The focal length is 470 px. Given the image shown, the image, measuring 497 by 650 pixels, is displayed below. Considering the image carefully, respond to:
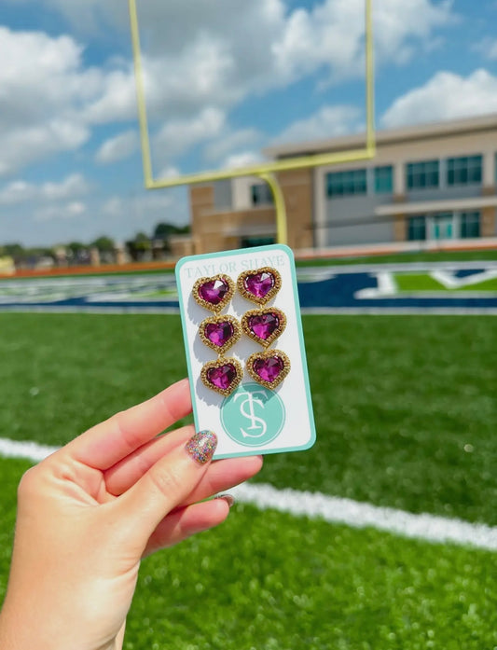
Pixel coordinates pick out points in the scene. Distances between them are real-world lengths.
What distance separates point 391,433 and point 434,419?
372 mm

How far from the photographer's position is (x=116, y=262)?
31844 mm

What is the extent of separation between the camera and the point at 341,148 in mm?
28141

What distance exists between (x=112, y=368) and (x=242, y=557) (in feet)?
10.7

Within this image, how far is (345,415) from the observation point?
10.4 ft

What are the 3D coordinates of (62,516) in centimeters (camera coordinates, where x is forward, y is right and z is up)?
(90, -35, -36)

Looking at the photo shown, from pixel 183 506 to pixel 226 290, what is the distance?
530mm

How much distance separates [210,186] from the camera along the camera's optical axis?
33.0 meters

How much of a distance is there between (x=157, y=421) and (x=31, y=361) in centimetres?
484

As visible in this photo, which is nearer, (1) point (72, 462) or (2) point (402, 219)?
(1) point (72, 462)

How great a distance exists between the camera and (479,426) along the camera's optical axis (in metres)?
2.85

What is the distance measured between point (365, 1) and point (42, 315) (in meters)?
7.28

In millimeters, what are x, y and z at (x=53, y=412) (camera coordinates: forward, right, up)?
(3570, -1474, -663)

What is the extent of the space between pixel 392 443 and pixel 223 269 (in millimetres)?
2006

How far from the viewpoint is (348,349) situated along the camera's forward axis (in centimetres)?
490

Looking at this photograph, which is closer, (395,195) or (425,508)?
(425,508)

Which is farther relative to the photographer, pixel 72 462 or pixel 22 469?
pixel 22 469

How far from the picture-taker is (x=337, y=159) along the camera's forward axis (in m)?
6.12

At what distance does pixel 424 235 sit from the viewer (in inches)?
1096

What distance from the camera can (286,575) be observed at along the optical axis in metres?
1.70

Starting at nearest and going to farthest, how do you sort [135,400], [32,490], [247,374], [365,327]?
[32,490] < [247,374] < [135,400] < [365,327]

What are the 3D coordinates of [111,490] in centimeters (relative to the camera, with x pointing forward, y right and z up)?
(112, -33, -39)

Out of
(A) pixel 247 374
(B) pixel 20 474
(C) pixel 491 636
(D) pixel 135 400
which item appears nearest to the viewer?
(A) pixel 247 374
